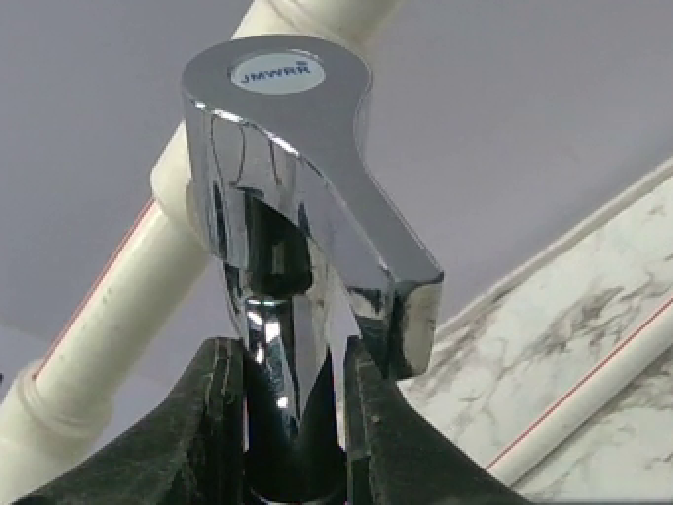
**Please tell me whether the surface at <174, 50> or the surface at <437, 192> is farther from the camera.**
surface at <437, 192>

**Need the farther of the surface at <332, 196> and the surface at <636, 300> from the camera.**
surface at <636, 300>

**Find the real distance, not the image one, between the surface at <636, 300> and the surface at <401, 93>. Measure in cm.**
23.5

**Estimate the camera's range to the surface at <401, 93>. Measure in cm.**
58.5

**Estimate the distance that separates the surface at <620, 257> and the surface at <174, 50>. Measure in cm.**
37.9

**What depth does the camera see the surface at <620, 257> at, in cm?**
61.5

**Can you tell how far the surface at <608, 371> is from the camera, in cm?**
56.7

